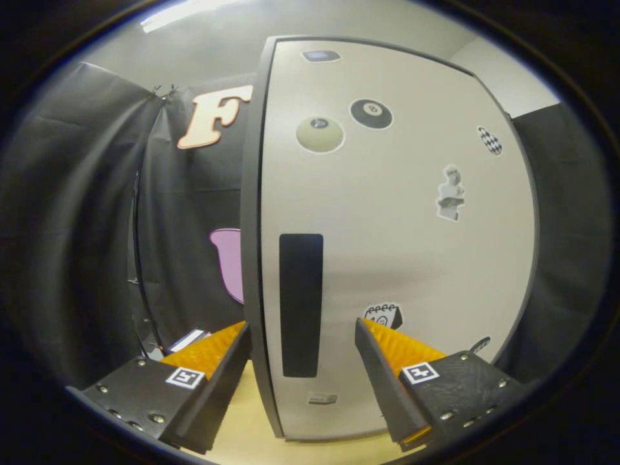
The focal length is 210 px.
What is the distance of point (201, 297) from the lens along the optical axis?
0.640 meters

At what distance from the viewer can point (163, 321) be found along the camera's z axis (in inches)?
25.02

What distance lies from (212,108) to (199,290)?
2.631 feet

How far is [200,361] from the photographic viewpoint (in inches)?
3.03

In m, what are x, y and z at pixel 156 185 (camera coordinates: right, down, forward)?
(-0.575, -0.214, 0.629)

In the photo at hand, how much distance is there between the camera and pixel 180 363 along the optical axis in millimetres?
71

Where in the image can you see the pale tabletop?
(248, 432)

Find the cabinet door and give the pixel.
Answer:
(403, 245)

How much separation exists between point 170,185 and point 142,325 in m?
0.692

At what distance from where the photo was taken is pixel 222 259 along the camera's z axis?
635mm

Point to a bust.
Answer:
(451, 193)

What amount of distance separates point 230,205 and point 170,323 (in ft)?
1.962

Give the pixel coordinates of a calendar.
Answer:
(383, 316)

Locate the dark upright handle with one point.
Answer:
(301, 303)

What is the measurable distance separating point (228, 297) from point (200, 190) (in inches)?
16.85

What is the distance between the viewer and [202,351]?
88 mm

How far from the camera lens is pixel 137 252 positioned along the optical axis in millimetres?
609

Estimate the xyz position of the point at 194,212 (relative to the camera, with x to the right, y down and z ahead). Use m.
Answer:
(-0.394, -0.081, 0.644)

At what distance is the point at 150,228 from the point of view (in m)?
0.622
